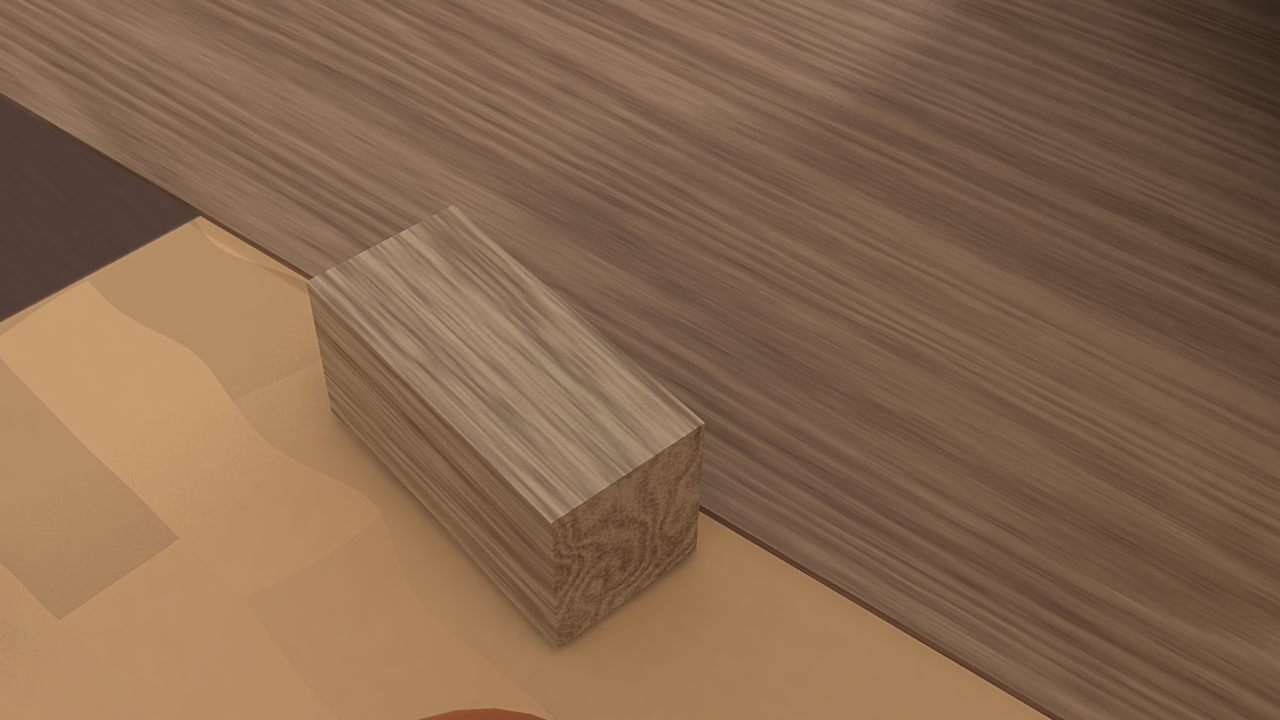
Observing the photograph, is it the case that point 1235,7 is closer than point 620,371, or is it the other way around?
point 620,371

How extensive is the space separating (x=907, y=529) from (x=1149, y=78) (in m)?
0.16

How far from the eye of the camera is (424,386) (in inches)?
10.81

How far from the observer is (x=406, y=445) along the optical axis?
293 millimetres

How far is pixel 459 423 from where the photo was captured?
0.882ft

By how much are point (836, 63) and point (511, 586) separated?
0.18 meters

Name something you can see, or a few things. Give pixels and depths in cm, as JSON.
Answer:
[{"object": "block", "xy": [510, 420], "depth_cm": 27.0}]

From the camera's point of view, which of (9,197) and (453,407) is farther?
(9,197)

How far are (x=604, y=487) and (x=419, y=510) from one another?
0.194 ft

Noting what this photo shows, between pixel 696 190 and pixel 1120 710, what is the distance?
154 millimetres

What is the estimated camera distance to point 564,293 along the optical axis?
0.34 meters

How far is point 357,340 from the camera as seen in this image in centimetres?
28.6

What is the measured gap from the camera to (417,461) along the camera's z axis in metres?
0.29

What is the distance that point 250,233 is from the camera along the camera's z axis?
35.6cm

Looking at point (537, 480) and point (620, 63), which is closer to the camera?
point (537, 480)

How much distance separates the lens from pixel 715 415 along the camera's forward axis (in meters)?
0.32

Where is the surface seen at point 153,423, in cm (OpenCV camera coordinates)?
(-9.9, 1.3, 31.9)

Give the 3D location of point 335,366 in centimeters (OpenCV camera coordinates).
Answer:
(-5.9, 0.1, 30.3)
